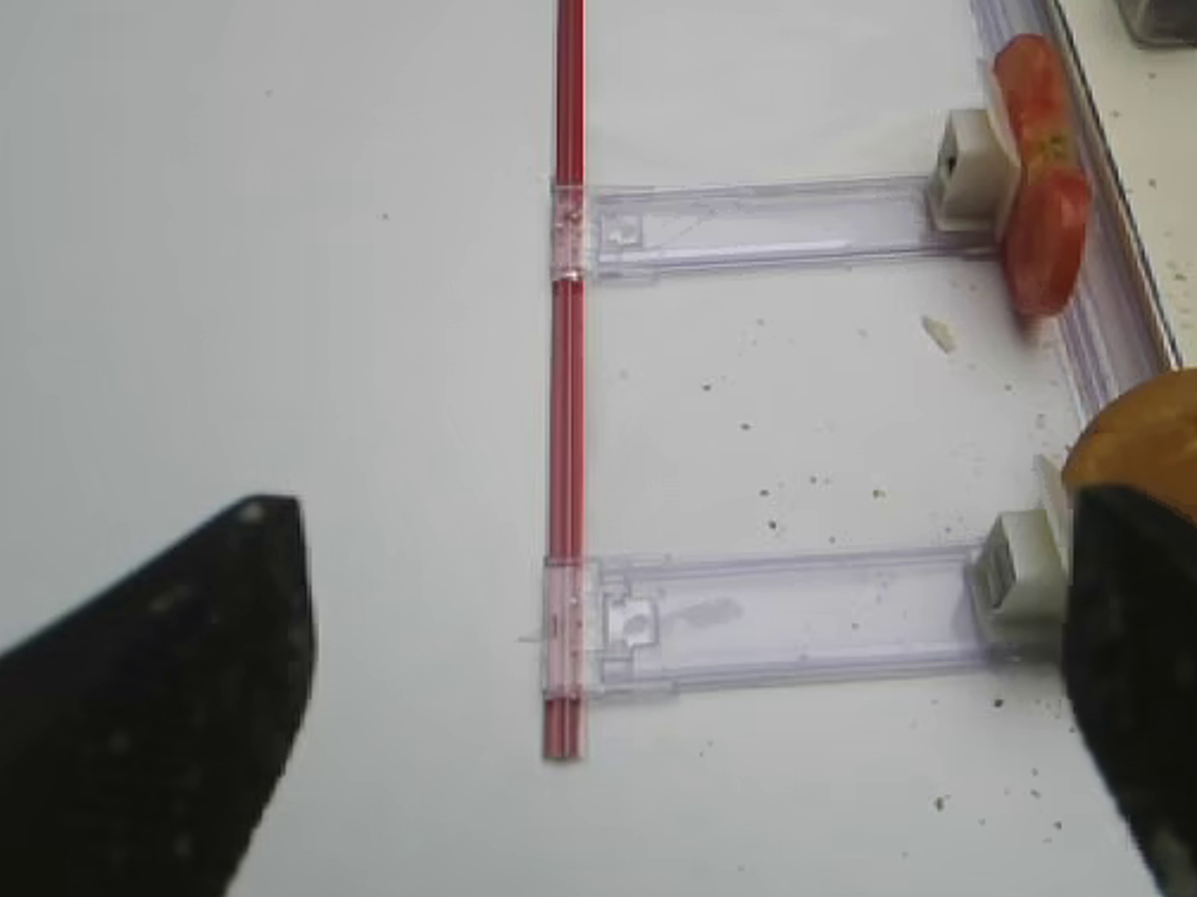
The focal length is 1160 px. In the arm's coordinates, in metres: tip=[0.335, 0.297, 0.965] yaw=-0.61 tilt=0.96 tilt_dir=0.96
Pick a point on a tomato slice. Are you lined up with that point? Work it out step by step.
Tomato slice: pixel (1048, 224)
Spot straight below the gripper: (683, 871)
Offset right in the image ≈ 0.112 m
Offset up in the image ≈ 0.168 m
Image right, in the arm's axes = (cos(yaw), sin(yaw)) = (cos(-0.61), sin(-0.61)) = (0.820, -0.573)
Image up, in the arm's axes = (-sin(yaw), cos(yaw)) = (0.573, 0.820)
Move = offset right * image right + offset up * image up = 0.112 * (0.820, -0.573) + 0.168 * (0.573, 0.820) = (0.188, 0.074) m
Target = tip + move = (0.335, 0.297) + (0.188, 0.074) = (0.523, 0.371) m
Length of the move = sqrt(0.188^2 + 0.074^2) = 0.202 m
Lined up (within 0.02 m)? 0.202 >= 0.02, so no
